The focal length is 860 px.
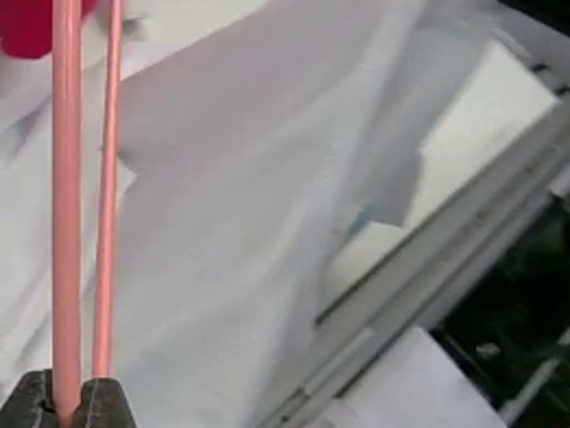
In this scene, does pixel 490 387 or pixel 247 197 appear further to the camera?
pixel 490 387

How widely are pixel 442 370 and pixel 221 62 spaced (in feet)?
0.880

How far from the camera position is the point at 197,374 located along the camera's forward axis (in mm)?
407

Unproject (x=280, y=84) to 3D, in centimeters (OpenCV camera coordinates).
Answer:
(-0.3, -5.9, 40.7)

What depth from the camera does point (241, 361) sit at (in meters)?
0.403

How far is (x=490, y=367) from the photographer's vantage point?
603 mm

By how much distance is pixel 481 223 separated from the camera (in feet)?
2.274

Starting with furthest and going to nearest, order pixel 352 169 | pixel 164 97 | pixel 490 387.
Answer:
1. pixel 490 387
2. pixel 164 97
3. pixel 352 169

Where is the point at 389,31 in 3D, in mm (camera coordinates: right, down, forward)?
(42, -75, 384)

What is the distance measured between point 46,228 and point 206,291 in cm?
12.4

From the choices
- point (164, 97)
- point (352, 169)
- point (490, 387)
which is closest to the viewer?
point (352, 169)

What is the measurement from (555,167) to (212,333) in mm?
453

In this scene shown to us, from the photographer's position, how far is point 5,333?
16.85 inches

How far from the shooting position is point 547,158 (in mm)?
776

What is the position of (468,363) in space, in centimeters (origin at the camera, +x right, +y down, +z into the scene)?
(11.9, 10.0, 59.7)

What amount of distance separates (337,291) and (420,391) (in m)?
0.082

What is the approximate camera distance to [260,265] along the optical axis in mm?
400

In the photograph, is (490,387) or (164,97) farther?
(490,387)

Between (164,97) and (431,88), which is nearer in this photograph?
(431,88)

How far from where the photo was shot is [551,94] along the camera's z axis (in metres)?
0.818

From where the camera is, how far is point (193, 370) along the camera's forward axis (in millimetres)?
407

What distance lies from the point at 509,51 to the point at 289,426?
46.9cm

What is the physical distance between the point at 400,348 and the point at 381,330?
18mm
